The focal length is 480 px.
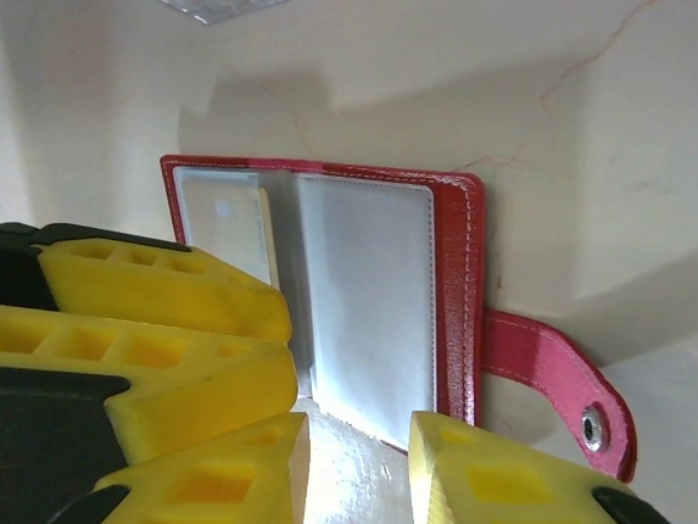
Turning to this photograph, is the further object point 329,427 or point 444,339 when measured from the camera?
point 329,427

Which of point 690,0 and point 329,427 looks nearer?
point 690,0

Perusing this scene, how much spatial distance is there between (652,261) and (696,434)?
0.145 ft

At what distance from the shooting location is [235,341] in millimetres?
99

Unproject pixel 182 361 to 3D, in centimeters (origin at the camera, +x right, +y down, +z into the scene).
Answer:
(-3.1, 1.9, 8.9)

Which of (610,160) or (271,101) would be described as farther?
(271,101)

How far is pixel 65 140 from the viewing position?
0.293 m

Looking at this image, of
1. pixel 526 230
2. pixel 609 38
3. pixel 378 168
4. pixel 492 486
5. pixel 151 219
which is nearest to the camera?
pixel 492 486

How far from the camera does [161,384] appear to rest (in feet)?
0.264

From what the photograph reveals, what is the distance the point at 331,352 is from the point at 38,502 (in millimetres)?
111

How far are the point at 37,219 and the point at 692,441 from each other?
427 mm

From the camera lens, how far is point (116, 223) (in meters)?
0.283

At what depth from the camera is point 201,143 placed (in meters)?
0.204

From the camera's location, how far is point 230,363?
0.091m

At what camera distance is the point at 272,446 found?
0.075m

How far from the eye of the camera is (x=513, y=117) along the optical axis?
11.8 cm

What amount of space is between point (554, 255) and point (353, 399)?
93mm

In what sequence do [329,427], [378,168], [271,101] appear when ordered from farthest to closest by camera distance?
[329,427] > [271,101] > [378,168]

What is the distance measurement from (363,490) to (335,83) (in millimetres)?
166

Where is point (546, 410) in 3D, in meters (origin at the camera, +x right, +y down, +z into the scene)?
(0.057, 0.043, 0.137)

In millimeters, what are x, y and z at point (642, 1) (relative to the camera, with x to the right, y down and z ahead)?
(59, -52, 94)

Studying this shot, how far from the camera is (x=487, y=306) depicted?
0.455 feet
